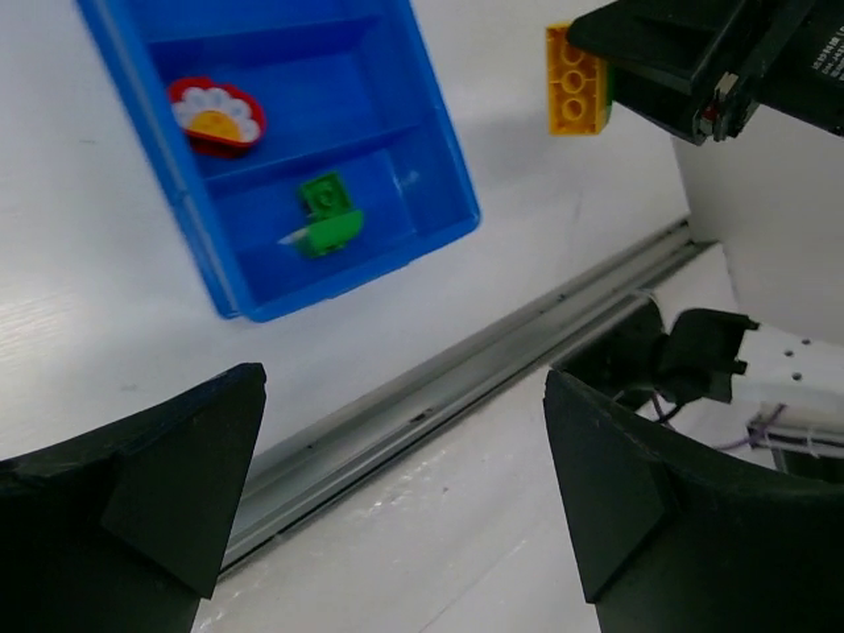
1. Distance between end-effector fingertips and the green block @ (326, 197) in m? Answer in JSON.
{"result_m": 0.283}
